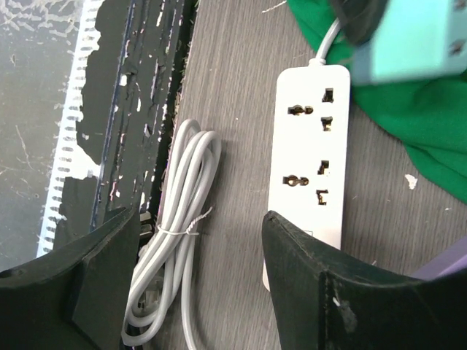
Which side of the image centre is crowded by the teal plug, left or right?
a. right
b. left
a
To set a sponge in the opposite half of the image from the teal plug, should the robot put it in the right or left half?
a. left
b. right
a
